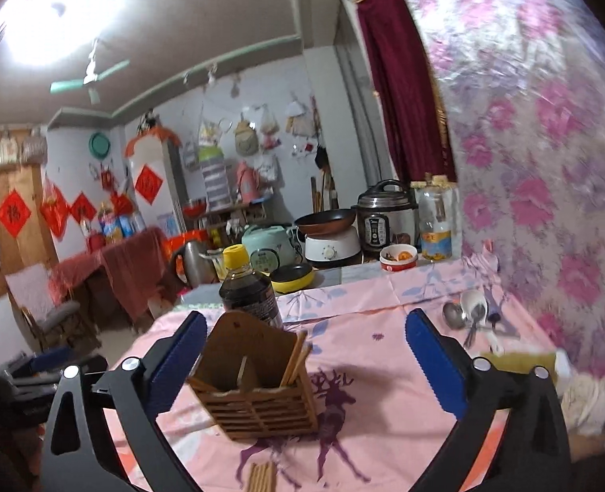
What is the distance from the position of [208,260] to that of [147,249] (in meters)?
1.194

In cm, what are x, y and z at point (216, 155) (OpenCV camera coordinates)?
(-79.3, -82.5, 204.4)

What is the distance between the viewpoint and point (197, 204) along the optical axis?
81.36 inches

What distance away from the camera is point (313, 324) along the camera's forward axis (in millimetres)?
539

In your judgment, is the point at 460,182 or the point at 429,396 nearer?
the point at 429,396

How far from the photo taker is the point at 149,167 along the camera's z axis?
6.940ft

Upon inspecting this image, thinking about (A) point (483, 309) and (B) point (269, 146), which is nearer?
(A) point (483, 309)

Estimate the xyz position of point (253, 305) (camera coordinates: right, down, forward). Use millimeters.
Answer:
(-61, 75, 299)

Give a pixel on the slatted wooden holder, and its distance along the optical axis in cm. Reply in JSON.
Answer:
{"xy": [254, 391], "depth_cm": 24.9}

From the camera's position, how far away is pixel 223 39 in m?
1.438

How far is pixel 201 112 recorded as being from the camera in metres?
2.253

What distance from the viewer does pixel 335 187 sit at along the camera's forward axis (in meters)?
2.250

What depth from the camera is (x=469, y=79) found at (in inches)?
13.82

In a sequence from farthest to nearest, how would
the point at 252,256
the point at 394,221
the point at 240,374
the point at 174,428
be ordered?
the point at 252,256
the point at 394,221
the point at 174,428
the point at 240,374

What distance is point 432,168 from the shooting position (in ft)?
1.980

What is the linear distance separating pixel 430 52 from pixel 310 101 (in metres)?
1.956

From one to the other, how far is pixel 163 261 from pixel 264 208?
1069 millimetres

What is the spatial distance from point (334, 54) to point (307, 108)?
2.115ft
